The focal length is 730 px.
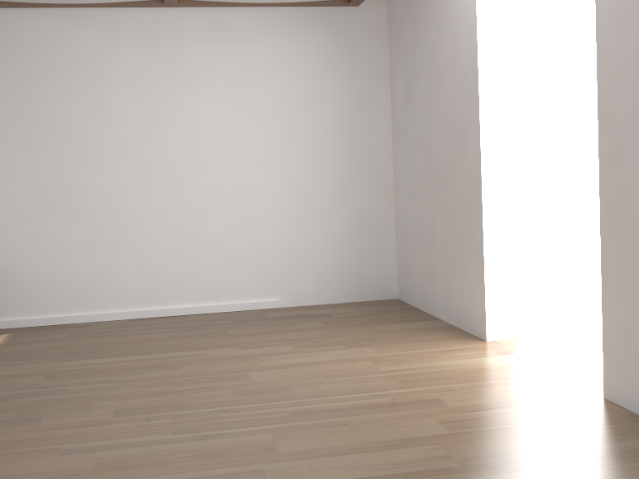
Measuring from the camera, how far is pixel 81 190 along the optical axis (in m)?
5.57

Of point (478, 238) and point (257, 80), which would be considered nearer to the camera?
point (478, 238)

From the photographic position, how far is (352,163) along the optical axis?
19.7ft

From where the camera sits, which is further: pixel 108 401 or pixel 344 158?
pixel 344 158

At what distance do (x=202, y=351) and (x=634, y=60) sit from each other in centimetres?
289

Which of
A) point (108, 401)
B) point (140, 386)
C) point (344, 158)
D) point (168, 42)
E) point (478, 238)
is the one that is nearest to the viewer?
point (108, 401)

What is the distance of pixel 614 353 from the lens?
3.24m

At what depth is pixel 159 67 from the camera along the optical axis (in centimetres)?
562

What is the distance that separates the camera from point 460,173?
4732 millimetres

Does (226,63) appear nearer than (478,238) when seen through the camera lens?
No

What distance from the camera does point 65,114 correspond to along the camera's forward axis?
5.50m

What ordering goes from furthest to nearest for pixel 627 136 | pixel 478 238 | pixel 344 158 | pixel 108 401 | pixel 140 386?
pixel 344 158
pixel 478 238
pixel 140 386
pixel 108 401
pixel 627 136

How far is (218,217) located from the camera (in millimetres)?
5805

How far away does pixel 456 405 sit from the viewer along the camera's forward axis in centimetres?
330

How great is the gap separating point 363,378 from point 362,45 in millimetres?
3153

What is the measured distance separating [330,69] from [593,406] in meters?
3.57

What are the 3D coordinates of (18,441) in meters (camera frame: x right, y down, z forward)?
(-1.25, 0.84, 3.03)

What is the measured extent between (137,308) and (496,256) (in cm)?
282

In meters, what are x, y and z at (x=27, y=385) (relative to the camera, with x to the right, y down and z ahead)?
(-1.56, 0.78, 3.88)

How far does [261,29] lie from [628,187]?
11.6 feet

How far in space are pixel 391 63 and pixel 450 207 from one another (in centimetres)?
161

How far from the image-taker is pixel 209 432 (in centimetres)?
306

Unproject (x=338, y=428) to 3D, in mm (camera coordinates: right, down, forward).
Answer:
(79, 781, 3051)
